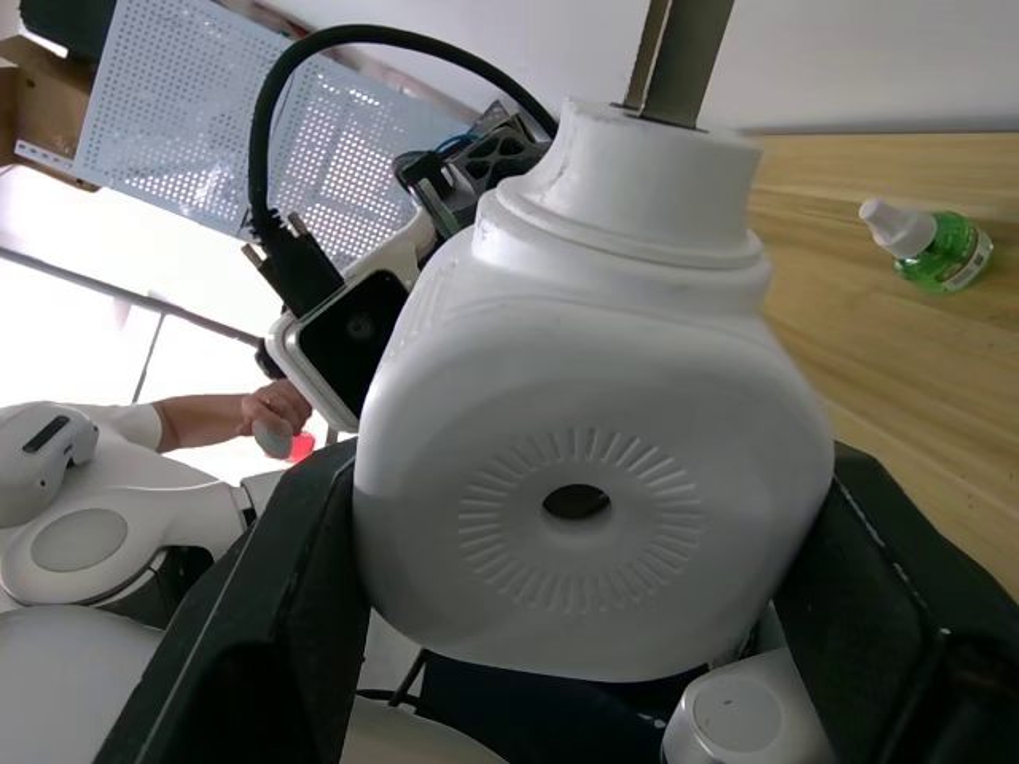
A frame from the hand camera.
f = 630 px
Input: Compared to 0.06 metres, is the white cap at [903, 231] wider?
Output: No
